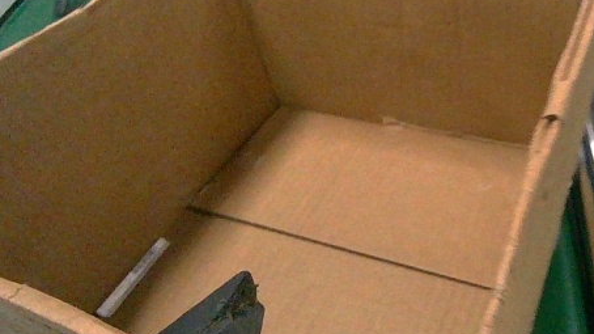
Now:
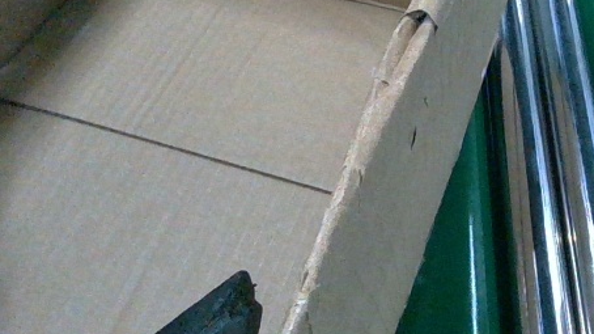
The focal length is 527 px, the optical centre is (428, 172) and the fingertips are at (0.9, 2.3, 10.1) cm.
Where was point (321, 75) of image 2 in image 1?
[439, 191]
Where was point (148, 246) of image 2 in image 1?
[309, 318]
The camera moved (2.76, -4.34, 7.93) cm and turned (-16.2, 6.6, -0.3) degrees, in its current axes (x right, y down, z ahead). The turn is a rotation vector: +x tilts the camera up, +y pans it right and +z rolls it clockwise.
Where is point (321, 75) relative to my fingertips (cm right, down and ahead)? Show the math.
In image 1: (439, 191)
Lens distortion: small
With the camera's turn undone = (439, 191) rotated by (16.2, -6.6, 0.3) degrees = (377, 39)
Shift in x = 377 - 321 = 56 px
Pixels from centre = 377 - 428 = -51 px
Depth = (focal length · move right - pixels from centre · move ahead) / shift = (527 · 2.76 - (-51) · 7.93) / 56 = (1454.52 - (-404.43)) / 56 = 1858.95 / 56 = 33.2 cm
Right of the camera = (x - centre x) · depth / focal length = (321 - 428) · 33.2 / 527 = -6.7 cm
Down from the camera = (y - centre y) · depth / focal length = (75 - 172) · 33.2 / 527 = -6.1 cm
From the fingertips = (right, down, depth) - fingertips = (-6.7, -6.1, 33.2) - (0.9, 2.3, 10.1) = (-7.6, -8.4, 23.1) cm
Would closing now pinch that exact spot? no
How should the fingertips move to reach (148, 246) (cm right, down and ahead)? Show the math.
In image 1: (309, 318)
Lens distortion: small
With the camera's turn undone = (309, 318) rotated by (16.2, -6.6, 0.3) degrees = (248, 167)
Shift in x = 248 - 148 = 100 px
Pixels from centre = 248 - 428 = -180 px
Depth = (focal length · move right - pixels from centre · move ahead) / shift = (527 · 2.76 - (-180) · 7.93) / 100 = (1454.52 - (-1427.4)) / 100 = 2881.92 / 100 = 28.8 cm
Right of the camera = (x - centre x) · depth / focal length = (148 - 428) · 28.8 / 527 = -15.3 cm
Down from the camera = (y - centre y) · depth / focal length = (246 - 172) · 28.8 / 527 = 4.0 cm
From the fingertips = (right, down, depth) - fingertips = (-15.3, 4.0, 28.8) - (0.9, 2.3, 10.1) = (-16.2, 1.7, 18.7) cm
Would closing now pinch that exact spot? no
